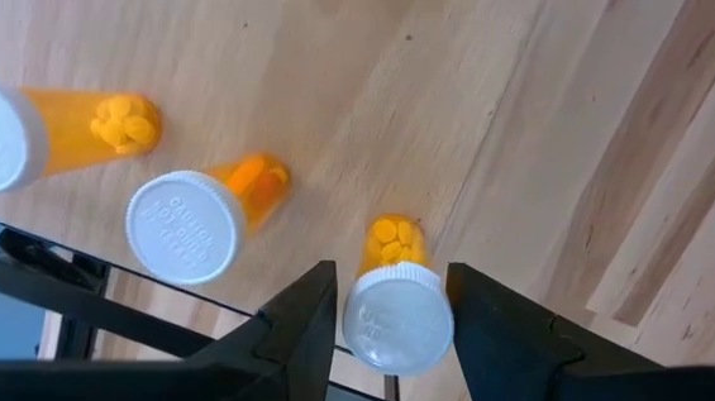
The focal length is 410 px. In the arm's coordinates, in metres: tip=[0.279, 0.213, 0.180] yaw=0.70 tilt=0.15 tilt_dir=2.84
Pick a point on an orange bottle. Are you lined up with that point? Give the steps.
Orange bottle: at (396, 305)
Spot straight below the gripper: (400, 282)
Gap right in the picture ≈ -0.001 m
Gap up in the picture ≈ 0.003 m
Picture right, in the arm's axes = (cos(yaw), sin(yaw)) = (cos(0.70), sin(0.70)) = (0.765, 0.644)
Picture up, in the arm's axes = (-sin(yaw), cos(yaw)) = (-0.644, 0.765)
Move = gap right × picture right + gap up × picture up = -0.001 × (0.765, 0.644) + 0.003 × (-0.644, 0.765) = (-0.003, 0.002) m
New position = tip + move = (0.279, 0.213) + (-0.003, 0.002) = (0.276, 0.215) m
Distance to move = √((-0.003)² + 0.002²) = 0.004 m
Lined up (within 0.02 m)? 0.004 < 0.02, so yes
